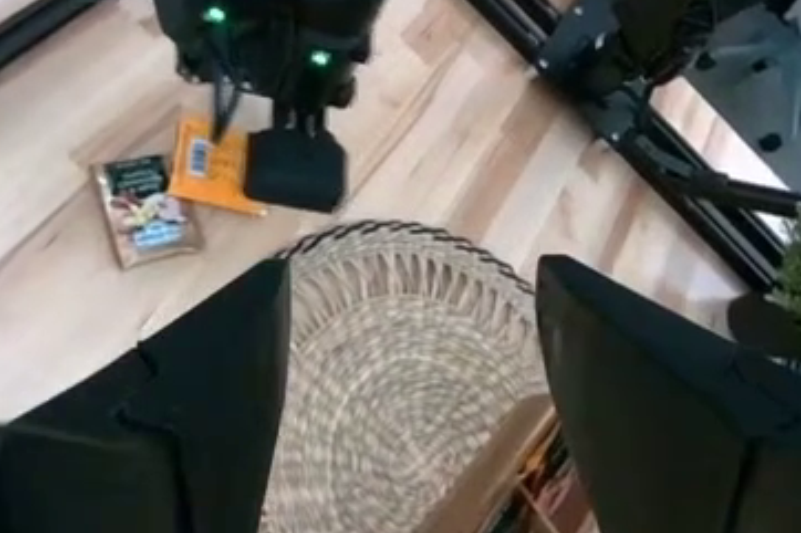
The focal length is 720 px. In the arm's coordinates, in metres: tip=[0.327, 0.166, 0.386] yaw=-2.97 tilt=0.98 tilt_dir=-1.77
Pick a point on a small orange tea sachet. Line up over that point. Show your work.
Small orange tea sachet: pixel (209, 164)
Where the gripper would land: (53, 510)
Gap right in the picture ≈ 0.060 m
Gap up in the picture ≈ 0.235 m
Picture right, in the arm's axes = (cos(yaw), sin(yaw)) = (cos(-2.97), sin(-2.97)) = (-0.985, -0.171)
Picture up, in the arm's axes = (-sin(yaw), cos(yaw)) = (0.171, -0.985)
Move = gap right × picture right + gap up × picture up = 0.060 × (-0.985, -0.171) + 0.235 × (0.171, -0.985) = (-0.019, -0.242) m
New position = tip + move = (0.327, 0.166) + (-0.019, -0.242) = (0.308, -0.076) m
Length of the move = √((-0.019)² + (-0.242)²) = 0.243 m
Lined up already (within 0.02 m)? 0.243 ≥ 0.02, so no
